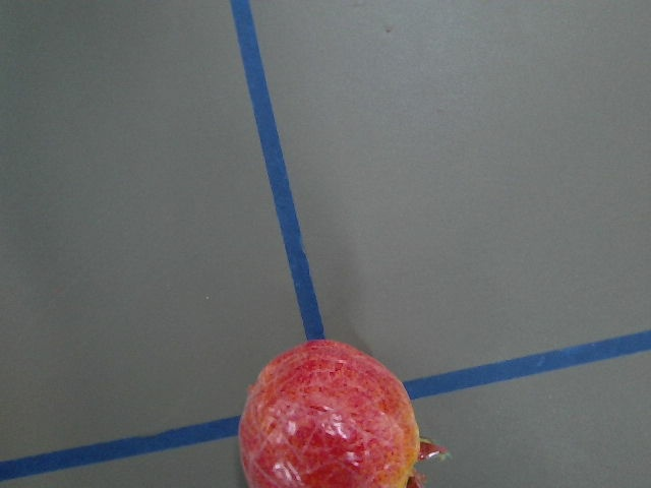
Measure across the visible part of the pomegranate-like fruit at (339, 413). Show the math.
True span: about 7.1 cm
Endpoints: (243, 413), (413, 413)
Span in the image = 413 - 243 = 170 px
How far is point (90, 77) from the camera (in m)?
0.255
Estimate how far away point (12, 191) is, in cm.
25.4
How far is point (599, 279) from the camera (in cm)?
24.3
